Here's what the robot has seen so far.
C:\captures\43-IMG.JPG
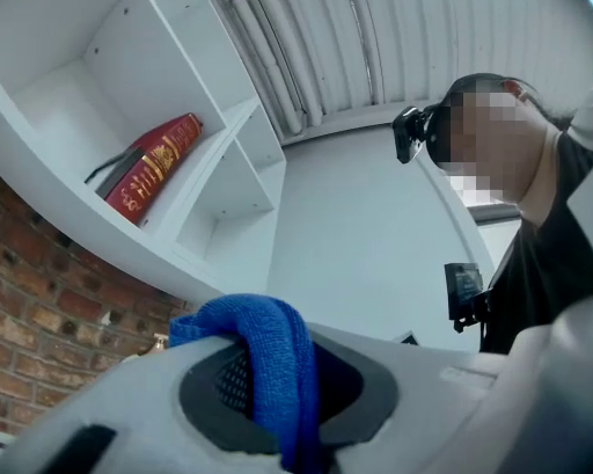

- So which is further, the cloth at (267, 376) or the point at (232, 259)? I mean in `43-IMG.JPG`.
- The more distant is the point at (232, 259).
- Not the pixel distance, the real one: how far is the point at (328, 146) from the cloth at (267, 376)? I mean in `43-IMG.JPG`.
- The distance is about 153.0 cm.
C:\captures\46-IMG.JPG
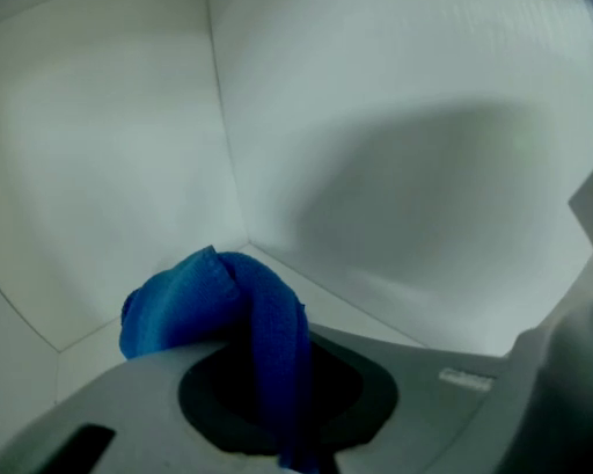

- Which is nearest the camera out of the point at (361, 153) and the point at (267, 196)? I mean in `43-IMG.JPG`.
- The point at (267, 196) is closer to the camera.
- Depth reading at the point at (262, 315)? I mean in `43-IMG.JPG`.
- It's 8.5 cm away.
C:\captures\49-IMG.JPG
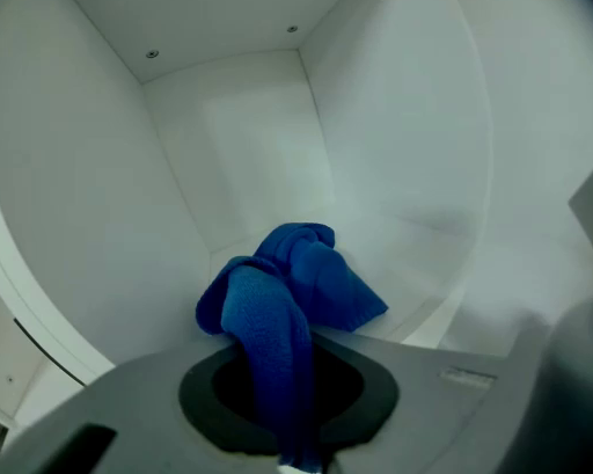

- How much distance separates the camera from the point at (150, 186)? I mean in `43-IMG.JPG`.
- 20.5 cm, roughly.
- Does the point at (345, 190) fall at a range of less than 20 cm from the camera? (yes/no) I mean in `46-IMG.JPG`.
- Yes
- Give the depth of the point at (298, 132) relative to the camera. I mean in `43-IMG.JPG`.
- 122.1 cm or so.
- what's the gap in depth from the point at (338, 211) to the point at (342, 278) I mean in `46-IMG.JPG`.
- The point at (342, 278) sits 2.0 cm further back.
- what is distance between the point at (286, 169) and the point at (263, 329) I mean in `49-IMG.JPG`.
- They're about 26.1 cm apart.
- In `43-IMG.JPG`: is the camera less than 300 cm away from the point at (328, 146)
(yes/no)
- Yes
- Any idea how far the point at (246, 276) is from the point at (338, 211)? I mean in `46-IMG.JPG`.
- ~7.0 cm
